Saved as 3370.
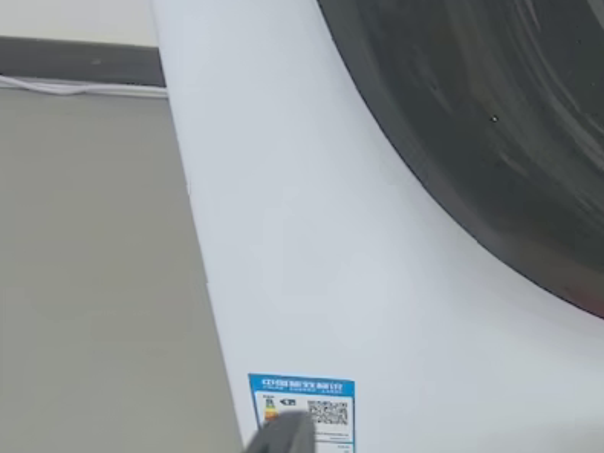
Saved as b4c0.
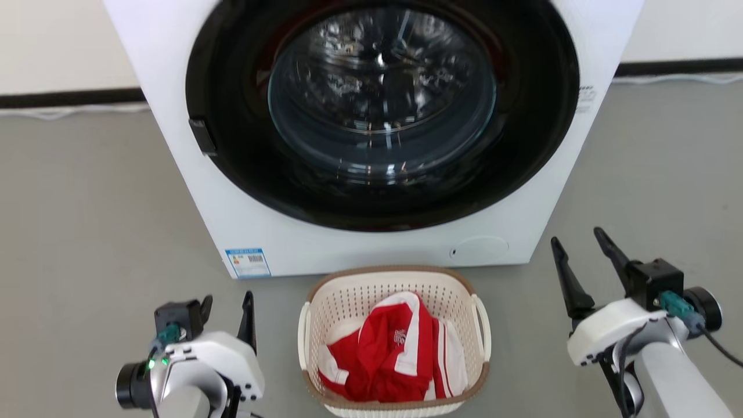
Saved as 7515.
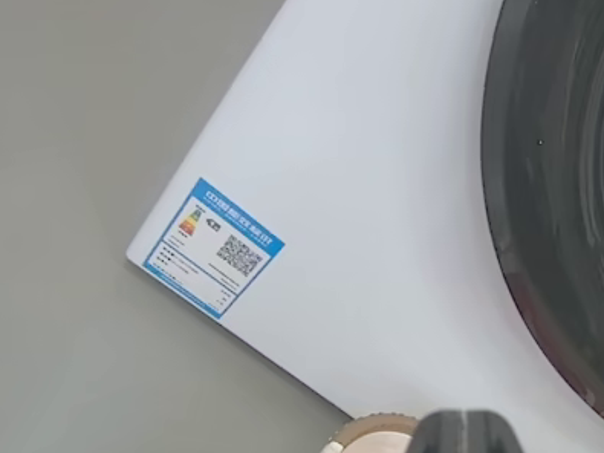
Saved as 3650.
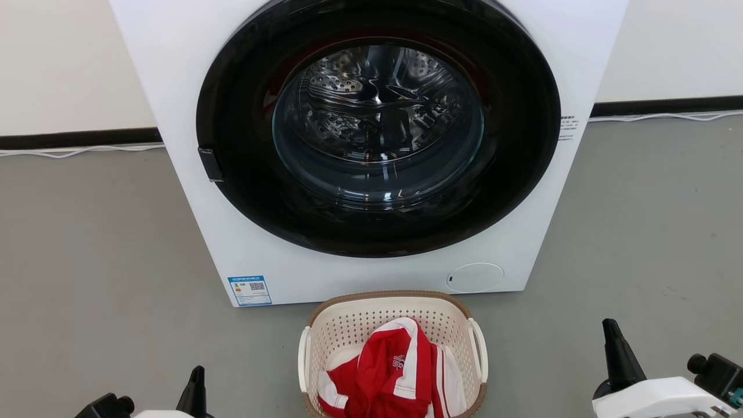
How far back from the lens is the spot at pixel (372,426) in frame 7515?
Along the camera's viewing axis, the spot at pixel (372,426) in frame 7515 is 0.458 metres out.
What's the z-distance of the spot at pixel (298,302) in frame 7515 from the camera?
The spot at pixel (298,302) in frame 7515 sits 0.545 metres from the camera.
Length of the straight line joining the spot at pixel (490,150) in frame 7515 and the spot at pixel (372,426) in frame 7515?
As the crow flies, the spot at pixel (490,150) in frame 7515 to the spot at pixel (372,426) in frame 7515 is 0.187 metres.
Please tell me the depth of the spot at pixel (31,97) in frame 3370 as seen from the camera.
The camera sees the spot at pixel (31,97) in frame 3370 at a depth of 0.964 metres.
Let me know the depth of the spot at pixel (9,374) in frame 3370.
The z-distance from the camera to the spot at pixel (9,374) in frame 3370 is 0.658 metres.
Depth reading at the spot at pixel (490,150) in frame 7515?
Measured from the camera, the spot at pixel (490,150) in frame 7515 is 0.385 metres away.
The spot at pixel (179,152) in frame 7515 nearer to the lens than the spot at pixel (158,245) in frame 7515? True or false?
False
